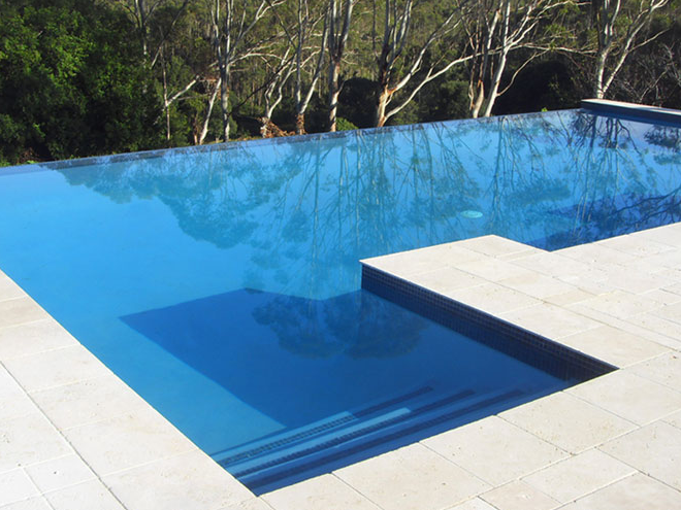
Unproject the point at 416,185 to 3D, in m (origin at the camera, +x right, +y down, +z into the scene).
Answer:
(0.72, -0.66, 7.48)

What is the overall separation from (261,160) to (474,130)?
2909mm

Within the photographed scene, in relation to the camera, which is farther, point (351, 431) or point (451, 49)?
point (451, 49)

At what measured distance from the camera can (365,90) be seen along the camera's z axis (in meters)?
20.6

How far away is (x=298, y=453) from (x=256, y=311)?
5.16 feet

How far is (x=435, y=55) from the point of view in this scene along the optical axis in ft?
62.6

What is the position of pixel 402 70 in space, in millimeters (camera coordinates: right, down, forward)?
(1582, -4681, 19932)

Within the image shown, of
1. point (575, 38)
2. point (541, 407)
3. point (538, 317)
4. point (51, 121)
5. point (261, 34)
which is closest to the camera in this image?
point (541, 407)

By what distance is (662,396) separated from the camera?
3251mm

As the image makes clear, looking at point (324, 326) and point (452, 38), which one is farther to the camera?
point (452, 38)

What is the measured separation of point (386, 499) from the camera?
251cm

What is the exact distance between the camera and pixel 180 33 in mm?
17235

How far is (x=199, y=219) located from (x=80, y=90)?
5.87 m

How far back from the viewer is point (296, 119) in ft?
46.6

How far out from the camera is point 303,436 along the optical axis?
363 centimetres

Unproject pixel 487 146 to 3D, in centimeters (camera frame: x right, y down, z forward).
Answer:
(167, -123, 894)

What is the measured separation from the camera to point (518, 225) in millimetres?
6683

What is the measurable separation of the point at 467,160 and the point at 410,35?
13573 mm

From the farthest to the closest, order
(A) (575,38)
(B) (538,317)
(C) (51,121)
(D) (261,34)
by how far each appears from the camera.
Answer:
(D) (261,34)
(A) (575,38)
(C) (51,121)
(B) (538,317)

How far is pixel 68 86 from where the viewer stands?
11.0 metres

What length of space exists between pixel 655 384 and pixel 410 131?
6.33m

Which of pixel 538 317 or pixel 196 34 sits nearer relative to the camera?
pixel 538 317

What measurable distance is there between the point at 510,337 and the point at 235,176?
4.22m
